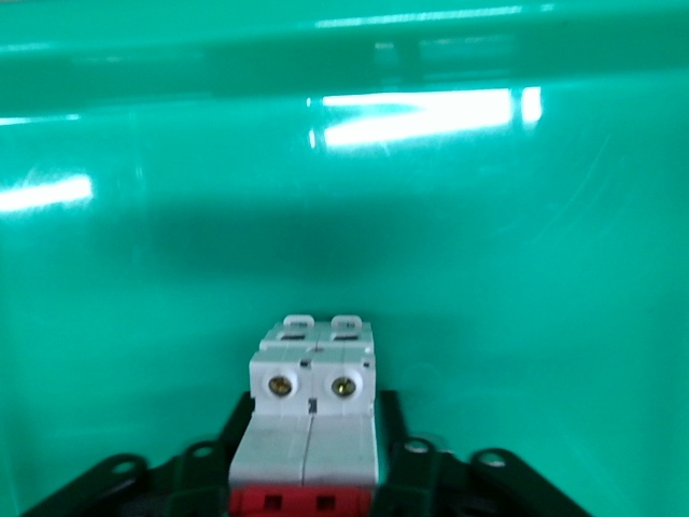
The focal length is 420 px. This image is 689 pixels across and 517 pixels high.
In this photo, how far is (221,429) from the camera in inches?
6.54

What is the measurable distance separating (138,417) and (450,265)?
13.7 centimetres

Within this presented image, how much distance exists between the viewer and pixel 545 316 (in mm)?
154

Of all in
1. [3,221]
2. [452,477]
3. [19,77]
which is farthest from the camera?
[3,221]

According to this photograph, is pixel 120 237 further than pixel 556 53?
Yes

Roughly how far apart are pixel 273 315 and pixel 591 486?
0.145 m

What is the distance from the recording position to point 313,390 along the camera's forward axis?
11.9cm

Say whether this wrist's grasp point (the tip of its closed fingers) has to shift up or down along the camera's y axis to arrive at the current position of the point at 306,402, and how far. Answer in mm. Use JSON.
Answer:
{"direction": "up", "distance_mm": 19}

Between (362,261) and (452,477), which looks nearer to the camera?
(452,477)

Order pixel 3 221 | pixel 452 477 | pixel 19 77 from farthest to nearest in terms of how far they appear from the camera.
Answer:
pixel 3 221, pixel 19 77, pixel 452 477

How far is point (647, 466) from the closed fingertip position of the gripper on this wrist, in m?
0.132

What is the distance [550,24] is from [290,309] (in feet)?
0.409

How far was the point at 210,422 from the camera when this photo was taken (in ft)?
0.544

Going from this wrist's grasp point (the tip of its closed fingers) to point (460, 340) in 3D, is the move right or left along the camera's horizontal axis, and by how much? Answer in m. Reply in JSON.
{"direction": "right", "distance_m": 0.053}

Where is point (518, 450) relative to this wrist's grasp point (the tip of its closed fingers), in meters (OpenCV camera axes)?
(0.079, 0.016, 0.001)

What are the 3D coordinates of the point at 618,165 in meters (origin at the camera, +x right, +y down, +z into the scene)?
(0.094, -0.033, 0.143)

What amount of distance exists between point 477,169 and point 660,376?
107 millimetres

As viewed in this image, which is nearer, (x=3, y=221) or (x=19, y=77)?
(x=19, y=77)

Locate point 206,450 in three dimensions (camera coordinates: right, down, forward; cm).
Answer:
(-3.9, 5.3, 11.5)

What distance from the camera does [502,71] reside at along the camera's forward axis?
0.448 feet

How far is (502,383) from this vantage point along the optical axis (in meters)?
0.160

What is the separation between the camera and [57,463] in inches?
6.74

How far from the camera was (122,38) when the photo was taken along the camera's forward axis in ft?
0.429

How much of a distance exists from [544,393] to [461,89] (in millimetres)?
117

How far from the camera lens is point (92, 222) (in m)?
0.152

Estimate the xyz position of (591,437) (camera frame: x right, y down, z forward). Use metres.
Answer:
(0.096, 0.070, 0.163)

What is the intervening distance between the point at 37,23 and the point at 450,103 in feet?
0.459
